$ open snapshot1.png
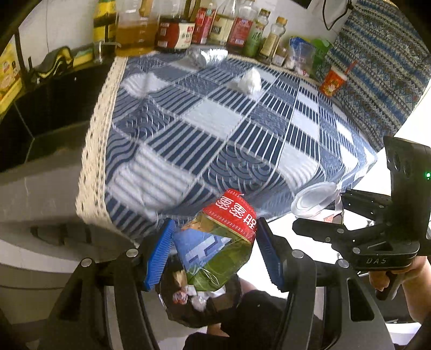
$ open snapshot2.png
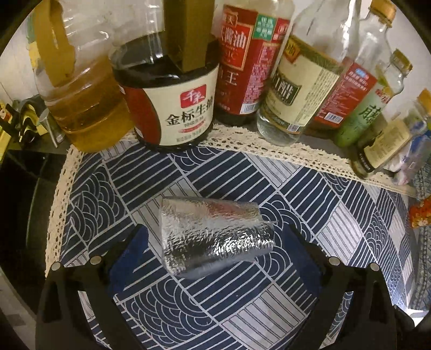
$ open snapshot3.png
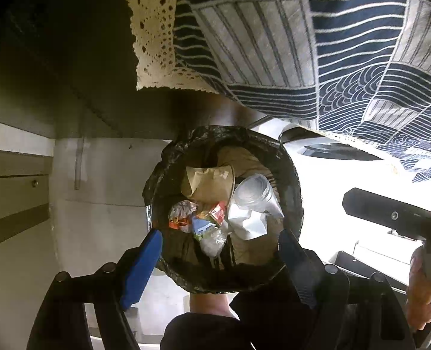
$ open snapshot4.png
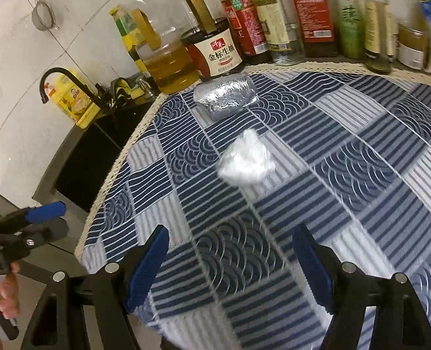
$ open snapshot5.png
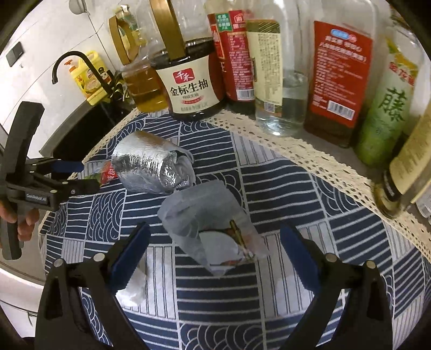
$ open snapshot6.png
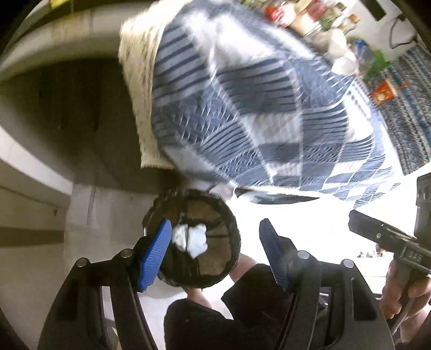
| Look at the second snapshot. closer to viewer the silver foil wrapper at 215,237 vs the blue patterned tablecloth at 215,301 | The silver foil wrapper |
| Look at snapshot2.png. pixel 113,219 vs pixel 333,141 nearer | Pixel 113,219 |
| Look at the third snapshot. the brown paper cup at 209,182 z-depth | 29.4 cm |
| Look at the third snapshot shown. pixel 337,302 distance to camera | 4.7 cm |
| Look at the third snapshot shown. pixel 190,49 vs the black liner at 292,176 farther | The black liner at 292,176 |
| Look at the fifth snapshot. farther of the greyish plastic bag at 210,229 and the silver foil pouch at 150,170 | The silver foil pouch |
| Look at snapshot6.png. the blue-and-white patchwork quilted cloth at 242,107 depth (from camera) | 17.0 cm |
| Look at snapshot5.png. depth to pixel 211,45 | 16.3 cm |
